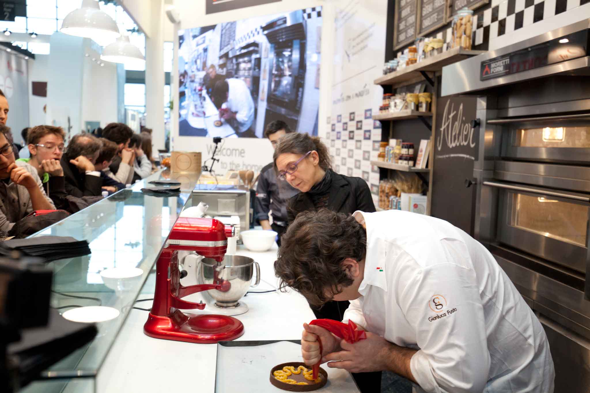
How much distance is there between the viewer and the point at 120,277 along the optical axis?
114 cm

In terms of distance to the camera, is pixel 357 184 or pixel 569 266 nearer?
pixel 569 266

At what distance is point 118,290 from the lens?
1.07 m

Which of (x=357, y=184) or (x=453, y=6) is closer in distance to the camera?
(x=357, y=184)

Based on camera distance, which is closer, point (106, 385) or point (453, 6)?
point (106, 385)

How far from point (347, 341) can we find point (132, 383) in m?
0.66

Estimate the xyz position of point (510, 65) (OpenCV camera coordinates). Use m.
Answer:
(1.05, -0.64, 2.39)

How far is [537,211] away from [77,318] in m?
2.40

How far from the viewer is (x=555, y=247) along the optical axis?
2.41 metres

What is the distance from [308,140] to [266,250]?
88cm

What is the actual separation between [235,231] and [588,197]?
6.08 ft

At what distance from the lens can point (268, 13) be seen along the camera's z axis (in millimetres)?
8422

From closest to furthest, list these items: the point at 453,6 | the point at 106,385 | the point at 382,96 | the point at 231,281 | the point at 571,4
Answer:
1. the point at 106,385
2. the point at 231,281
3. the point at 571,4
4. the point at 453,6
5. the point at 382,96

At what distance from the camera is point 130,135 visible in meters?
6.29

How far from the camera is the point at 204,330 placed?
5.94 feet

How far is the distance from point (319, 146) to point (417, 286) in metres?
1.65

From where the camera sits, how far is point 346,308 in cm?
258

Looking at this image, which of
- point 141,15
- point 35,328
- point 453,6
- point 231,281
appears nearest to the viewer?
point 35,328

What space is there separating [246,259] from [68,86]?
956 cm

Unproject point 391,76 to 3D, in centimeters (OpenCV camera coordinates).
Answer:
(87, -108, 443)

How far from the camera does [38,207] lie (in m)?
3.14

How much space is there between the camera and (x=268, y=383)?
4.87 feet

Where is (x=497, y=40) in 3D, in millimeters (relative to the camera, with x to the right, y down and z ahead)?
(1332, -1027, 3219)
